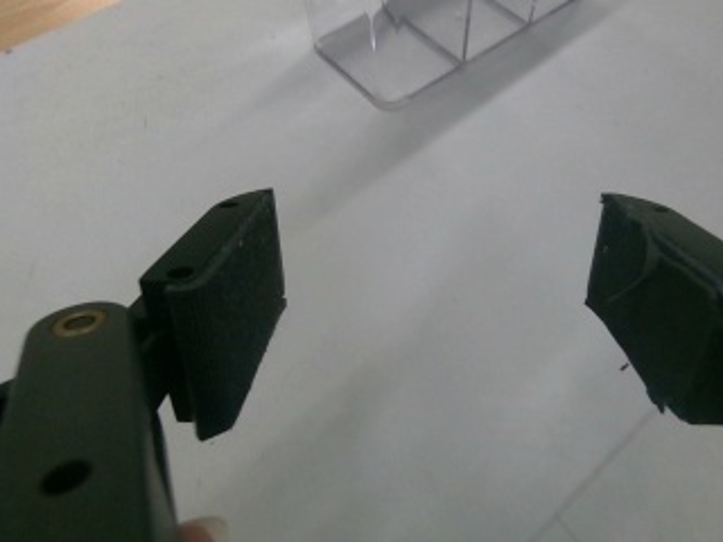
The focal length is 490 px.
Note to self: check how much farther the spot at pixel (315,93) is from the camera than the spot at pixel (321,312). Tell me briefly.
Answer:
51 mm.
